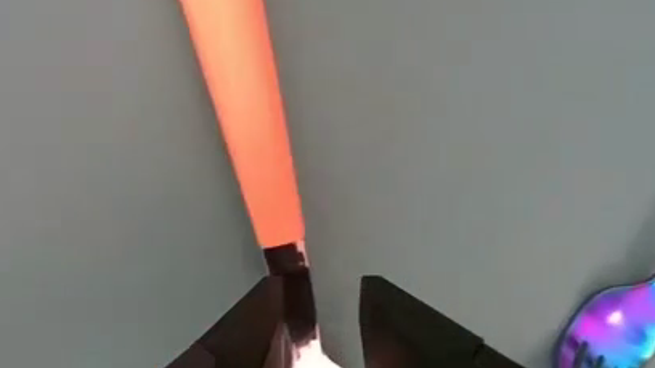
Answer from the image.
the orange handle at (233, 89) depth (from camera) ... 104 mm.
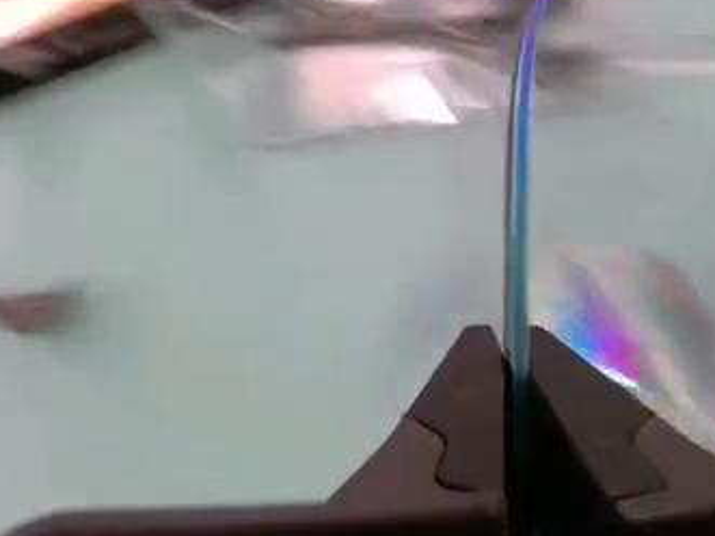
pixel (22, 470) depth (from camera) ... 338 mm.
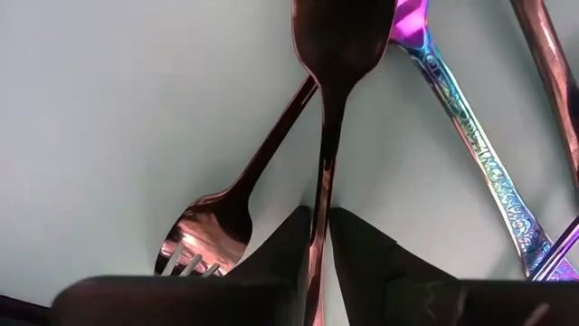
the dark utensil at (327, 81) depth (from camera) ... 84 mm.
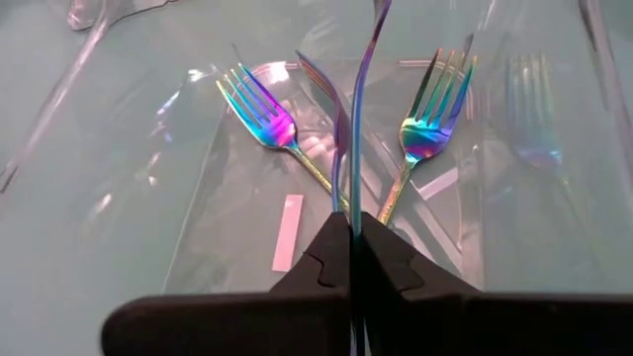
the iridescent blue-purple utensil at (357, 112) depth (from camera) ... 178 mm.
